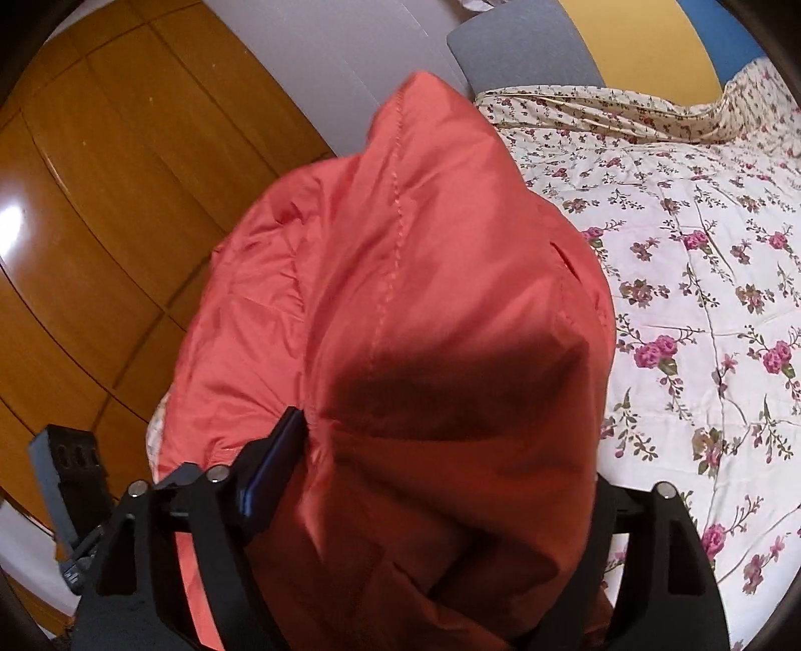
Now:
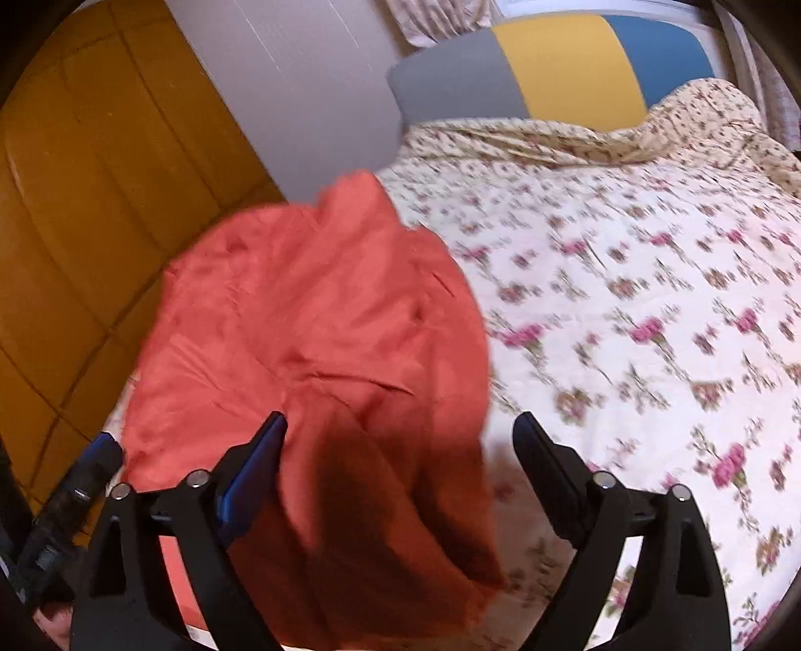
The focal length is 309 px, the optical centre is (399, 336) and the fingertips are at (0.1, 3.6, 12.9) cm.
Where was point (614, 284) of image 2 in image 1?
[742, 292]
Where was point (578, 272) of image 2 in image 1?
[705, 271]
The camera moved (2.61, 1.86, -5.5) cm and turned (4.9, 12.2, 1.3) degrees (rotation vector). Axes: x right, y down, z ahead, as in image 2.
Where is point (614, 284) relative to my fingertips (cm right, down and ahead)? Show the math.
Match in image 1: (742, 292)
Lens distortion: too large to triangulate
Depth ≈ 20.8 cm
Right of the camera ≈ 17.8 cm
Down from the camera ≈ -4.3 cm
From the fingertips = (right, down, depth) - fingertips = (17.8, -4.3, 20.8) - (0.1, 3.6, 12.9) = (17.7, -7.9, 7.9) cm
Between the fingers? no
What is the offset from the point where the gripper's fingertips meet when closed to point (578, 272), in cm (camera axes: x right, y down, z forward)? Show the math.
Match in image 1: (705, 271)
Lens distortion: too large to triangulate
Depth ≈ 23.2 cm
Right of the camera ≈ 15.6 cm
Down from the camera ≈ -5.5 cm
From the fingertips = (right, down, depth) - fingertips = (15.6, -5.5, 23.2) - (0.1, 3.6, 12.9) = (15.5, -9.1, 10.3) cm
Between the fingers? no
